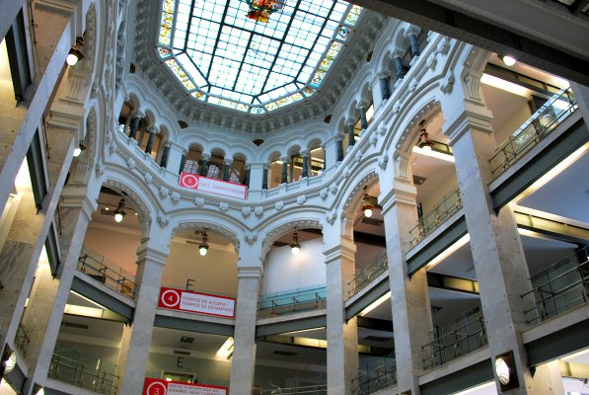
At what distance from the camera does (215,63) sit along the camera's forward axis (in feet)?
81.8

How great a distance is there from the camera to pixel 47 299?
15915 millimetres

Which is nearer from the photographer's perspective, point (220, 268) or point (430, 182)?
point (430, 182)

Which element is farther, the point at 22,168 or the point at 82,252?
the point at 82,252

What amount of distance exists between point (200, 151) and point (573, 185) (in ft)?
62.5

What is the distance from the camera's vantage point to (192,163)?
2920 cm

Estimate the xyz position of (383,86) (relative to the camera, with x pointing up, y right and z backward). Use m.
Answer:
(4.62, 3.70, -21.22)

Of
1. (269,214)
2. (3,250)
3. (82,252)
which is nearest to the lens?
(3,250)

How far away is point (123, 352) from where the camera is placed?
1971 cm

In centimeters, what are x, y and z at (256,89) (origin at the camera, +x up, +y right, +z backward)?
(560, -199, -2643)

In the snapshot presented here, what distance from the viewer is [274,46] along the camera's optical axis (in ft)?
78.2

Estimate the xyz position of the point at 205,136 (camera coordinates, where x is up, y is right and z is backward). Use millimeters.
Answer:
(3208, -4696, -26964)

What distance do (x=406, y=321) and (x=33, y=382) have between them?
36.2 ft

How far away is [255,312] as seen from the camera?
22.6 metres

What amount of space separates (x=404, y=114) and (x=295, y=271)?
9.79 metres

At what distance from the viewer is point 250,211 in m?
25.2

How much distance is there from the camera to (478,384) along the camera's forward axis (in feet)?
39.7

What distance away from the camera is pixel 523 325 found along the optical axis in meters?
11.1

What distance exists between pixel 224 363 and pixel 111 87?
14.6 meters

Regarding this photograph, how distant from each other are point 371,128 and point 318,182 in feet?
15.6

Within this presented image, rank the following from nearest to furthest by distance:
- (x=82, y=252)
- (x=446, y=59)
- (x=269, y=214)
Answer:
(x=446, y=59), (x=82, y=252), (x=269, y=214)

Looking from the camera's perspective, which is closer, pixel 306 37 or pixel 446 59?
pixel 446 59

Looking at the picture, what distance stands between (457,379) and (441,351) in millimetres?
1727
